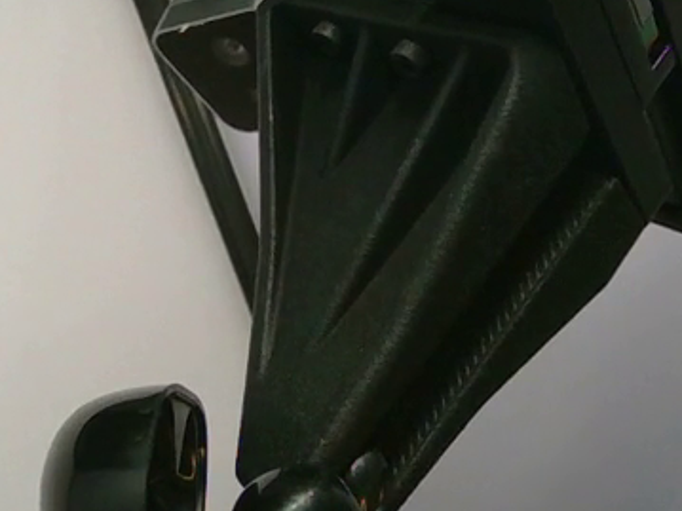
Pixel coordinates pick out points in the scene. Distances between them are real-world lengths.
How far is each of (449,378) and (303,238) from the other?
0.032 m

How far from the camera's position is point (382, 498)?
12.3cm

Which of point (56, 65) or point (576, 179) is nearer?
point (576, 179)

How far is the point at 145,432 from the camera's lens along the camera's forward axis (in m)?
0.111

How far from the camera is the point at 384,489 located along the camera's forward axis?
12.3 centimetres

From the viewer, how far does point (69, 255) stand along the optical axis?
0.761 m

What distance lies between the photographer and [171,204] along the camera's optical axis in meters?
0.870

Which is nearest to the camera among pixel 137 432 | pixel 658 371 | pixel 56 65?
pixel 137 432

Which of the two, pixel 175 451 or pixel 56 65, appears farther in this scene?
pixel 56 65

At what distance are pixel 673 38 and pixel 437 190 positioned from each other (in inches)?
2.02

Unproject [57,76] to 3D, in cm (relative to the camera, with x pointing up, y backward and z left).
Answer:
(17.7, -79.4, 28.2)

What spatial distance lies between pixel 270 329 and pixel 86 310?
0.675m

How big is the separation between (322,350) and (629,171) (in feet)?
0.203

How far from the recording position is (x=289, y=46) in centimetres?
14.9

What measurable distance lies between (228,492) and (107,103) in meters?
0.413

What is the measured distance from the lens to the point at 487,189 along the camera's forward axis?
0.121m

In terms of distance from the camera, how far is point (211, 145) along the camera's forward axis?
0.900 m

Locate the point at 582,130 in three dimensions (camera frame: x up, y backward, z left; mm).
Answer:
(20, -132, -38)

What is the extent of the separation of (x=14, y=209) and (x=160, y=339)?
7.56 inches

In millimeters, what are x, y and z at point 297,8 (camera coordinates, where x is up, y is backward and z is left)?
(44, -144, 8)

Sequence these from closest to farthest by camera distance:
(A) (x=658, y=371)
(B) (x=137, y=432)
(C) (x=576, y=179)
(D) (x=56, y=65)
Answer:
(B) (x=137, y=432) → (C) (x=576, y=179) → (A) (x=658, y=371) → (D) (x=56, y=65)

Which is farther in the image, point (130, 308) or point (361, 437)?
point (130, 308)

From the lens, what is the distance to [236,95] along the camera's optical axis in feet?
0.693
